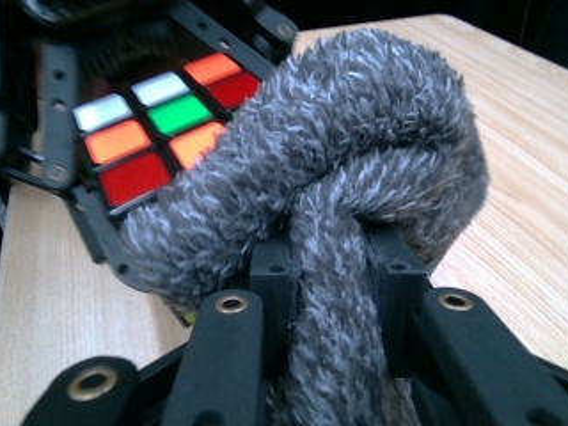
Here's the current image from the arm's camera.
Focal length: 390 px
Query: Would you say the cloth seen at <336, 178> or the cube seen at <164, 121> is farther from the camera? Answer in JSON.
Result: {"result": "cube"}
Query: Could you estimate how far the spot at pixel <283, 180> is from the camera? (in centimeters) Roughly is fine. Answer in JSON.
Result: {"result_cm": 8}
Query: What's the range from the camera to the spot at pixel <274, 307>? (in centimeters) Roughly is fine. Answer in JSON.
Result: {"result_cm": 8}
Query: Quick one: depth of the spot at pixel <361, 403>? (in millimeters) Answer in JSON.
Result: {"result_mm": 71}
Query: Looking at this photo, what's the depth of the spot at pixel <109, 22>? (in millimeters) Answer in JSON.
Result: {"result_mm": 132}
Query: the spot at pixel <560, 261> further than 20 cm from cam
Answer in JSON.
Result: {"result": true}
